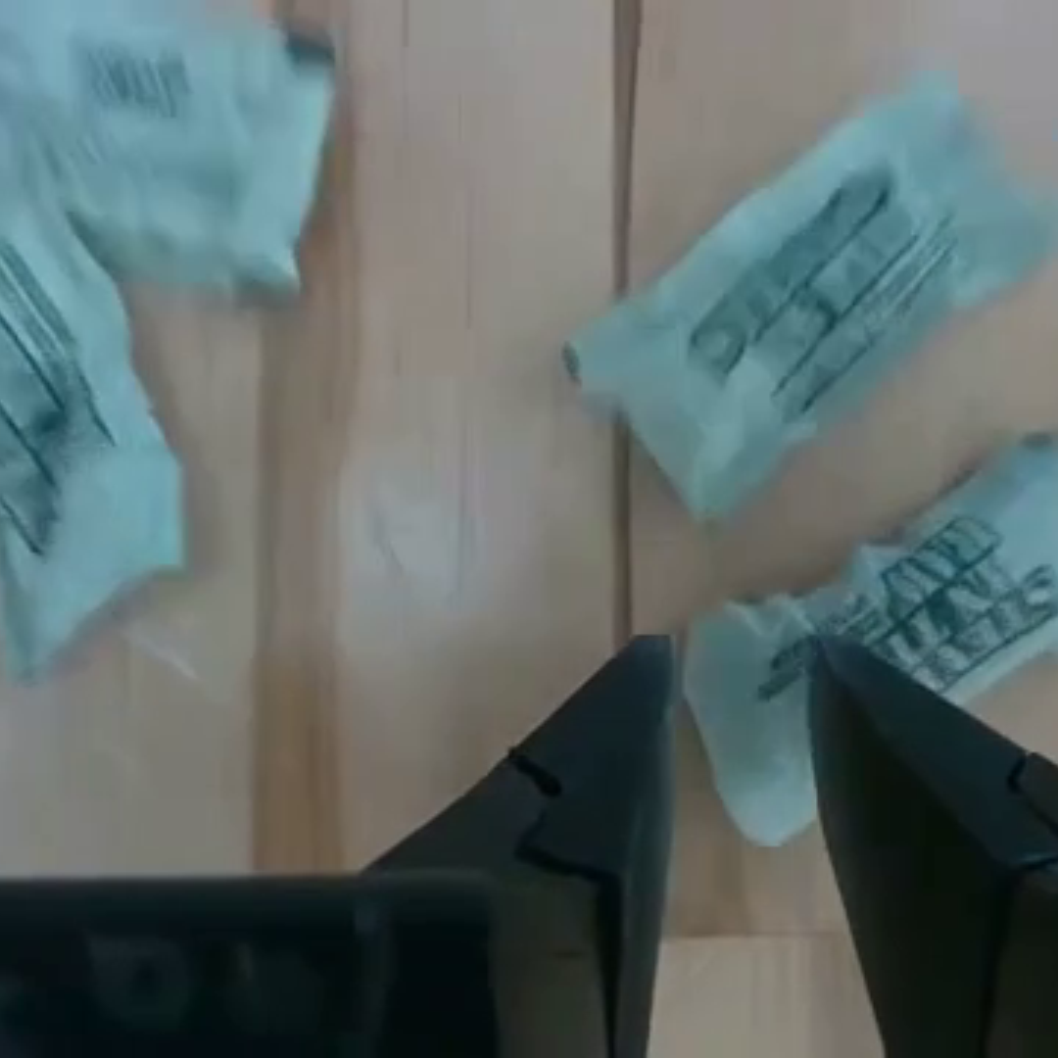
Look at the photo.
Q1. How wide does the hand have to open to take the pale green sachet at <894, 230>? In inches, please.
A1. 1.1 in

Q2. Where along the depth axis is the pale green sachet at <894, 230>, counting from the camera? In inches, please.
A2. 4.6 in

